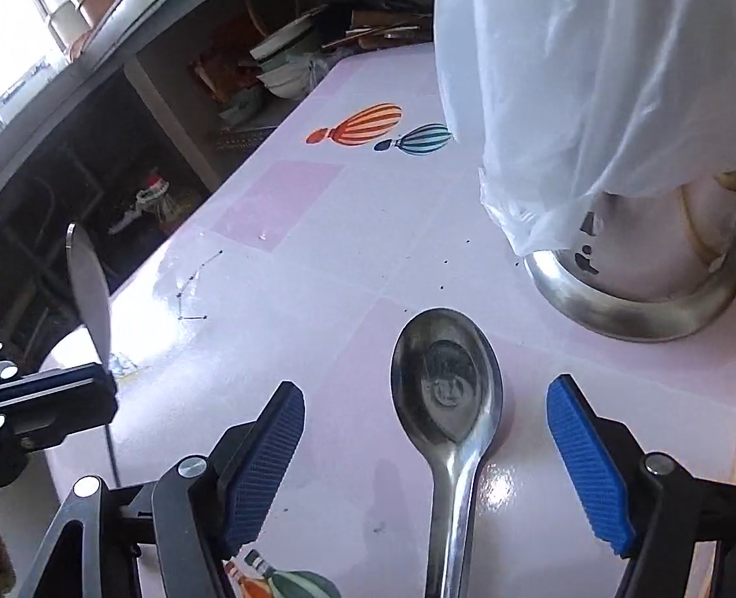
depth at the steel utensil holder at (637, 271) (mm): 132
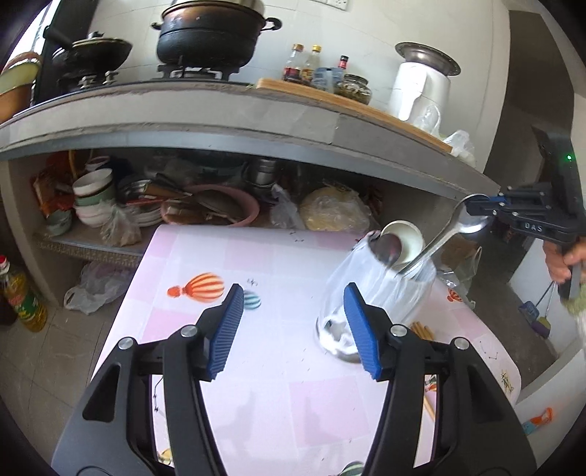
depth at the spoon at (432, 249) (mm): 226
